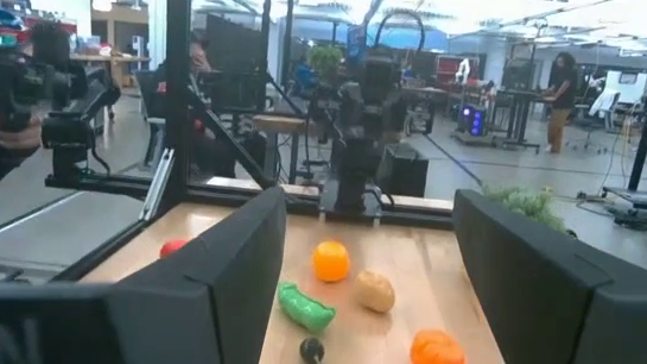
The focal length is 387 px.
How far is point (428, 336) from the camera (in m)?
0.391
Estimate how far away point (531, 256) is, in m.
0.074
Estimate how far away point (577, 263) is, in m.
0.066
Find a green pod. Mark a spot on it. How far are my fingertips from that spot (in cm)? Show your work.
Where the fingertips would meet: pixel (364, 212), depth ≈ 10.9 cm
Green pod: pixel (305, 306), depth ≈ 44.1 cm
Forward = object depth - fingertip depth = 44.1 - 10.9 = 33.2 cm
Right of the fingertips ≈ -3.4 cm
Down from the fingertips ≈ 16.5 cm
Distance = sqrt(forward^2 + right^2 + down^2) = sqrt(33.2^2 + (-3.4)^2 + 16.5^2) = 37.2 cm
